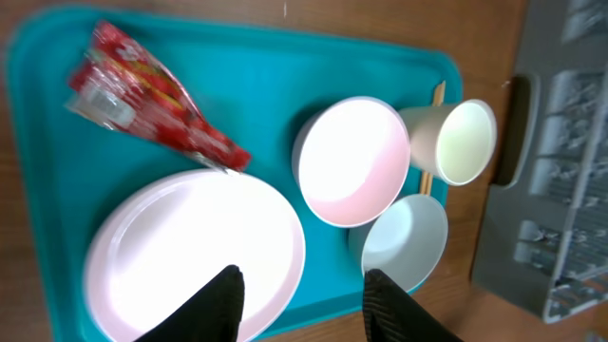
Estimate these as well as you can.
left or right of the gripper, the red wrapper? Tell me briefly.
The red wrapper is positioned to the gripper's left.
left or right of the gripper, the cup @ column 450, row 129? Answer in a sentence.
The cup @ column 450, row 129 is positioned to the gripper's right.
remaining gripper advance to the red wrapper? Answer in a sentence.
In the gripper's forward direction, the gap from the tips to the red wrapper measures 6.0 inches.
